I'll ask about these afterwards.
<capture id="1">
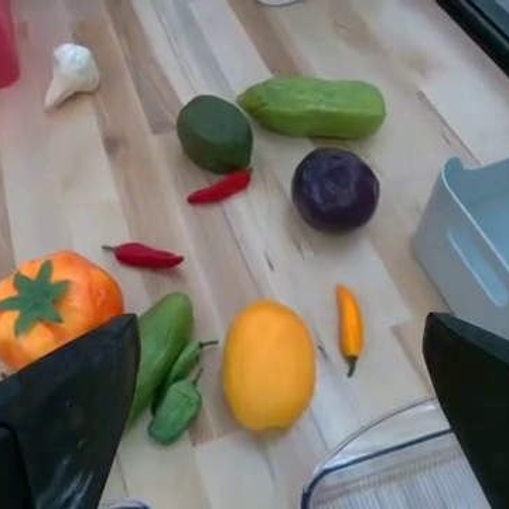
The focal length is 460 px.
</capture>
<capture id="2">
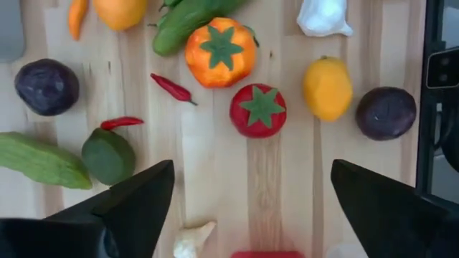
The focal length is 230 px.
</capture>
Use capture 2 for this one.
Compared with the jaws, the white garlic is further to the right in the image.
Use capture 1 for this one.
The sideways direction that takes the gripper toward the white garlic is left.
